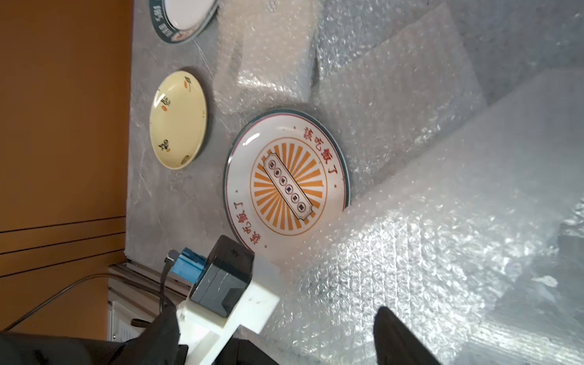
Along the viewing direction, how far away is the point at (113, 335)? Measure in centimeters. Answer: 58.5
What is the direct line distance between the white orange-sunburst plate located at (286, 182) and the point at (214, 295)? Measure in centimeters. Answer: 19.9
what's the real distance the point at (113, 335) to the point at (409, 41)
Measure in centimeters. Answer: 75.9
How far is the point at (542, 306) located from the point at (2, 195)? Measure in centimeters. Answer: 73.0
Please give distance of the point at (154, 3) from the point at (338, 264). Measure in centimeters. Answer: 52.0
